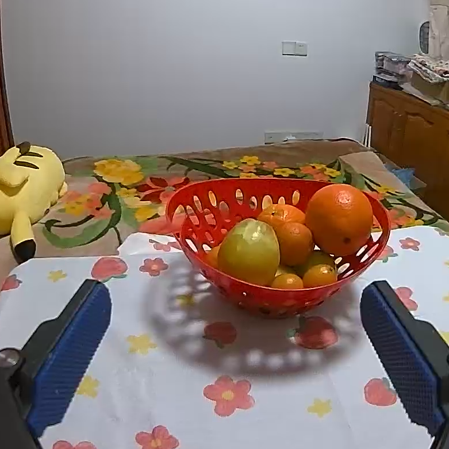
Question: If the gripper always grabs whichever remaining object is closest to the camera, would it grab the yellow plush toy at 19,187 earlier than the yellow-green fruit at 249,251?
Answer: no

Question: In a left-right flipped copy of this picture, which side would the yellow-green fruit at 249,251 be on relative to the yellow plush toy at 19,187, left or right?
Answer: left

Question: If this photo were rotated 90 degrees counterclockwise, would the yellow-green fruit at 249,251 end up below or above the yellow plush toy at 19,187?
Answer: above

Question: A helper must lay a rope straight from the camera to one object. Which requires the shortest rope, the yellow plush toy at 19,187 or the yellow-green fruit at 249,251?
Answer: the yellow-green fruit

